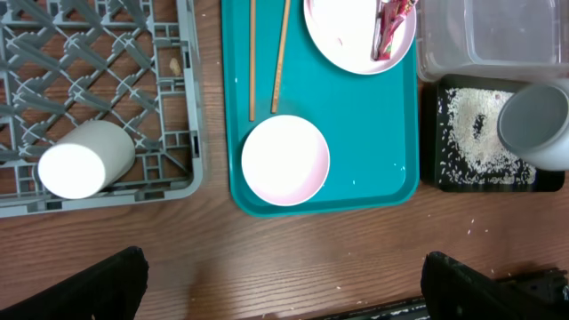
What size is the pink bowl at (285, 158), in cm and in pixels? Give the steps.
Real size: about 11.9 cm
Edges: (285, 116), (285, 205)
Apparent size = 205 - 116 = 89 px
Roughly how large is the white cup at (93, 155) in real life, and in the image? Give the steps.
Real size: about 9.9 cm
Edges: (47, 188), (125, 133)
Apparent size = sqrt((125 - 47)^2 + (188 - 133)^2) = 95 px
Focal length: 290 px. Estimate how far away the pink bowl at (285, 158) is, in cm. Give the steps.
Distance = focal length * real size / apparent size = 290 * 11.9 / 89 = 38.8 cm
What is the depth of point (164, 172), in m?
0.382
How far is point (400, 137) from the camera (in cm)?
47.4
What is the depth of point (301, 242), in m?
0.443
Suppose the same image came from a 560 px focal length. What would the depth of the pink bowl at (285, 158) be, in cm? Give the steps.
Distance = focal length * real size / apparent size = 560 * 11.9 / 89 = 74.9 cm
